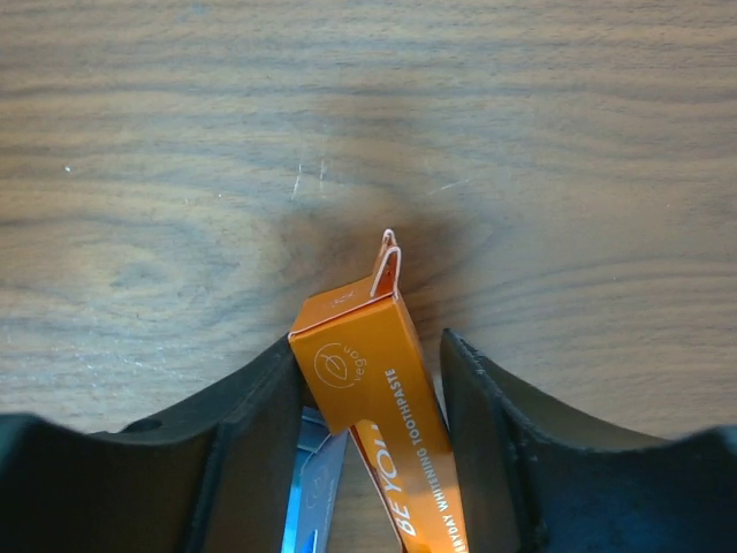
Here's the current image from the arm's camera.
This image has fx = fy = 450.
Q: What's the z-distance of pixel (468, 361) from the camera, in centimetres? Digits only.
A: 11.0
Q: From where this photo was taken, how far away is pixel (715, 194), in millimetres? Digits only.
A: 150
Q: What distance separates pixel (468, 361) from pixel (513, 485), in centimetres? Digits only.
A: 4.4
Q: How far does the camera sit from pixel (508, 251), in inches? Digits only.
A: 6.1
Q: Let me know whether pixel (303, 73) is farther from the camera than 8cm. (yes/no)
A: Yes
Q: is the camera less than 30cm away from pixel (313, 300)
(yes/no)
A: Yes
